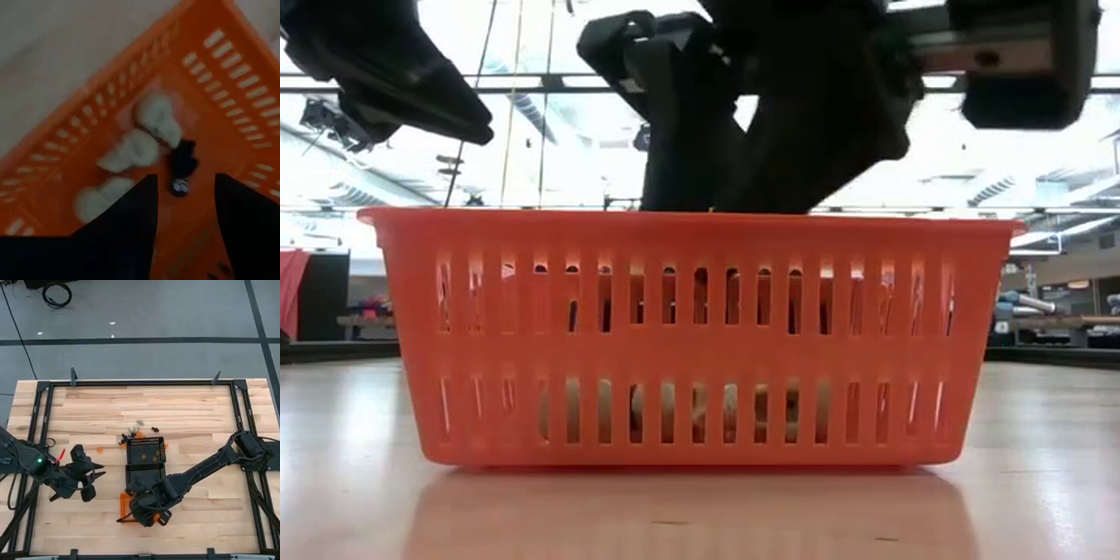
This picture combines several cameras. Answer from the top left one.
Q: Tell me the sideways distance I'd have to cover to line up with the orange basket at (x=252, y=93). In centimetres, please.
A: Compared with the fingertips, the orange basket at (x=252, y=93) sits off to the side by 3.8 centimeters to the right.
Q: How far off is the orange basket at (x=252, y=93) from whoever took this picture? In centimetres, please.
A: From the viewpoint of this photo, the orange basket at (x=252, y=93) is 13.4 centimeters away.
